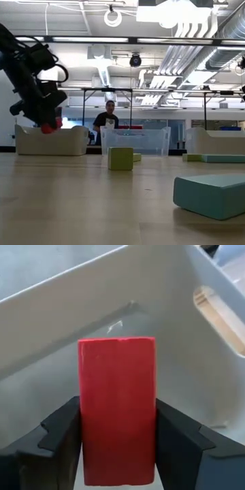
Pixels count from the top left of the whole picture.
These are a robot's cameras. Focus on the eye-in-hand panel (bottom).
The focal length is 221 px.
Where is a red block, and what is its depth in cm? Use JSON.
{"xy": [116, 401], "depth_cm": 8.6}
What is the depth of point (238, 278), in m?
0.228
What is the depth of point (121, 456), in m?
0.088
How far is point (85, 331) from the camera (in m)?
0.189
